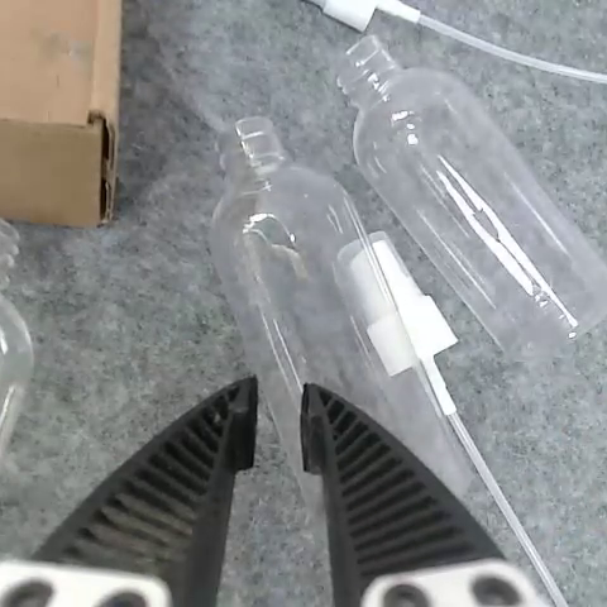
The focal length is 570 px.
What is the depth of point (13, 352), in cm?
14.6
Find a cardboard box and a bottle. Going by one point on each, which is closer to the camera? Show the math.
Cardboard box: pixel (53, 146), depth ~ 12.2 cm
Bottle: pixel (435, 157), depth ~ 20.6 cm
Depths: 12.2 < 20.6
Answer: cardboard box
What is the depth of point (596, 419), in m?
0.196
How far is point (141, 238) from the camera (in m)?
0.164
